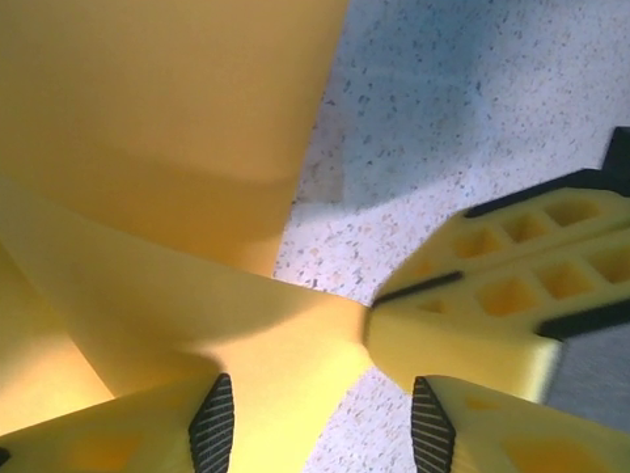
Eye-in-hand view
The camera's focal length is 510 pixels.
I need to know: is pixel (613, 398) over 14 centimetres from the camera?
No.
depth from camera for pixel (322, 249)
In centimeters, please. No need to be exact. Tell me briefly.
Roughly 15 centimetres.
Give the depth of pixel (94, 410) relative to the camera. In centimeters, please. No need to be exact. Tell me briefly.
Maybe 8 centimetres.
